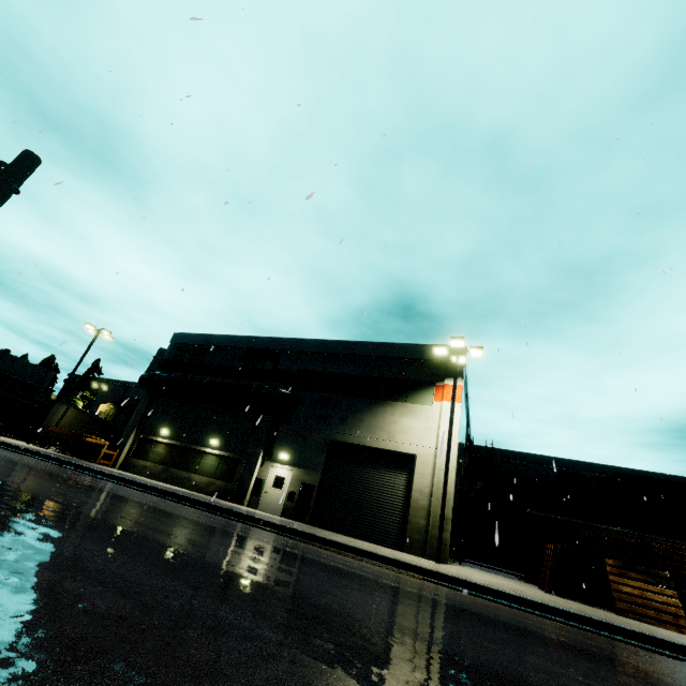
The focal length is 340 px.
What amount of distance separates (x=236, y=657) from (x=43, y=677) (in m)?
1.16

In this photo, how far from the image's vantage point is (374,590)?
6.26 meters

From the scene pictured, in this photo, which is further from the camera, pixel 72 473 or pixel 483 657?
pixel 72 473

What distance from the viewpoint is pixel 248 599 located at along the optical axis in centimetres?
376

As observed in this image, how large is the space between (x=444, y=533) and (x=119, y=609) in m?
15.8

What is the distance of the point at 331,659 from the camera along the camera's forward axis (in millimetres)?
2787

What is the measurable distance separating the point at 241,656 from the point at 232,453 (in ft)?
67.4

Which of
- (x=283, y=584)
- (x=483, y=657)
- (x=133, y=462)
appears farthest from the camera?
(x=133, y=462)

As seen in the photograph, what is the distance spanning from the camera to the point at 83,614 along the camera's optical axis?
7.98 feet

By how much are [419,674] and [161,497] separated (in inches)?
537

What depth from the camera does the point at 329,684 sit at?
93.5 inches

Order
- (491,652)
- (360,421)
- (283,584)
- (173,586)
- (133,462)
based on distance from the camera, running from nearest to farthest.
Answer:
(173,586) → (491,652) → (283,584) → (360,421) → (133,462)

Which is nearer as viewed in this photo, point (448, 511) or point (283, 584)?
point (283, 584)

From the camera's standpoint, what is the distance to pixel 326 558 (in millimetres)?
8703

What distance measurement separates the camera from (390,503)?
17.4m

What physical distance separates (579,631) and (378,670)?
8077 mm

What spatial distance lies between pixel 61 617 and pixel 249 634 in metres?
1.37

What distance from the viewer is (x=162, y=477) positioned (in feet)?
72.9

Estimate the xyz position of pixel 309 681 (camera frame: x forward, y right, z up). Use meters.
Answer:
(2.35, -0.23, -2.31)

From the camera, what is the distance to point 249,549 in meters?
7.06

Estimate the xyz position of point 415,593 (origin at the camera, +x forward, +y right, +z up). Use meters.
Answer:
(7.10, 1.50, -5.18)

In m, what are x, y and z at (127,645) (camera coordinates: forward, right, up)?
(2.18, -1.37, -1.92)

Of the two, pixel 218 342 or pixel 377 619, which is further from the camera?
pixel 218 342
